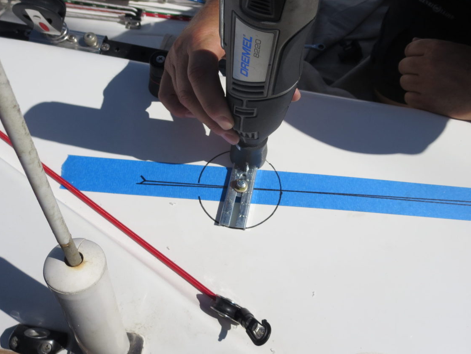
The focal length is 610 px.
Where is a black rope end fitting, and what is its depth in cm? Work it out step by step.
Position in the image: (243, 320)
Endpoints: (216, 299), (268, 338)
Size in the image = √((268 - 216)² + (338 - 299)²) = 65 px
Physical size ≈ 5.7 cm
Depth = focal length · physical size / size in the image = 610 · 5.7 / 65 = 53.5 cm
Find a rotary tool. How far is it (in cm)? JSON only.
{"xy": [263, 41], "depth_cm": 47.6}
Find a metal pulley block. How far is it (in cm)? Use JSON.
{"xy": [42, 11], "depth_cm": 69.0}
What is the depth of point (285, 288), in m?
0.560
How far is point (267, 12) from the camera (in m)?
0.455
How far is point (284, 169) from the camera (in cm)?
64.3
